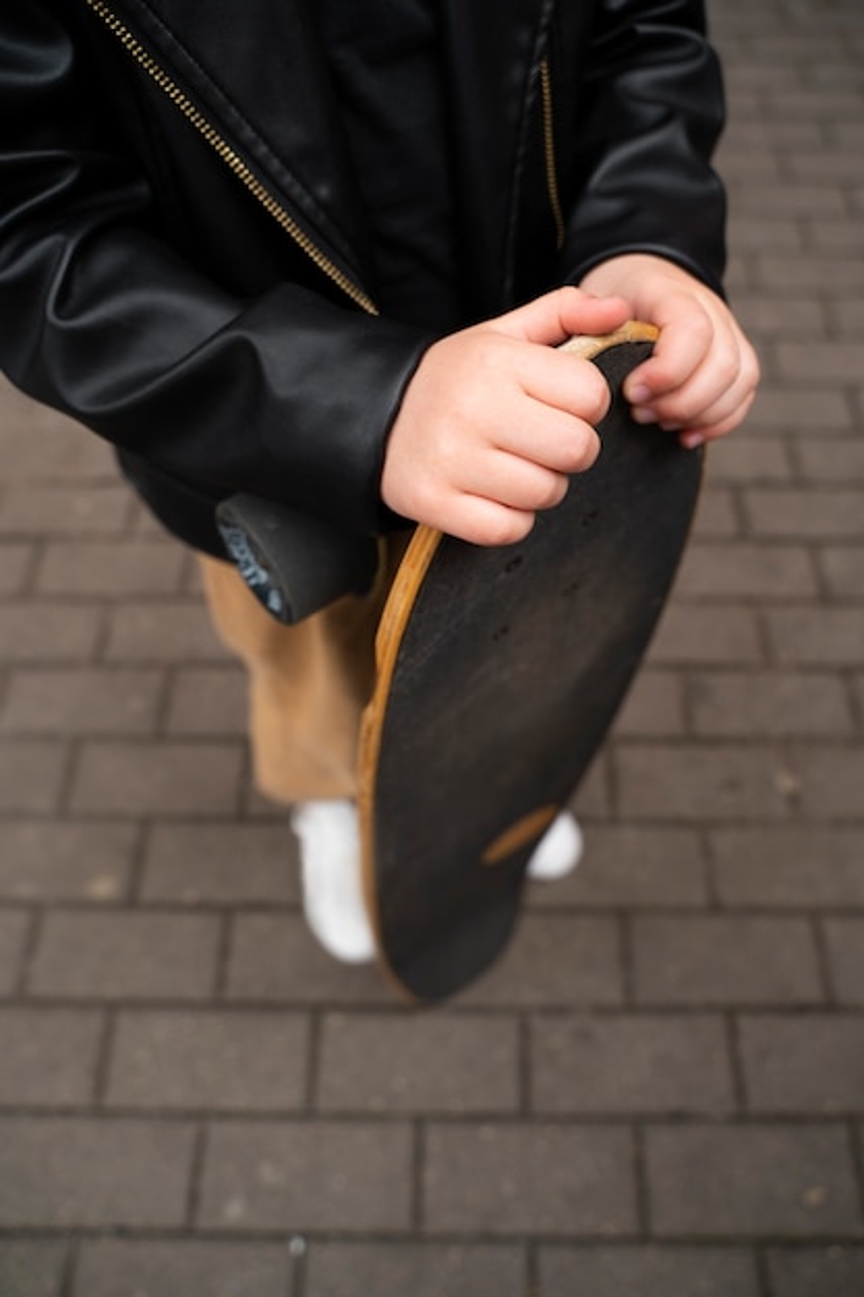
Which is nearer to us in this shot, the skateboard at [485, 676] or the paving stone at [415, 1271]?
the skateboard
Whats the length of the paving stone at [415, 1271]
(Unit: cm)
roughly 18 cm
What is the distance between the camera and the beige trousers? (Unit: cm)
roughly 142 cm
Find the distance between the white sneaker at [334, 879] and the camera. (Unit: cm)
roughly 162 cm
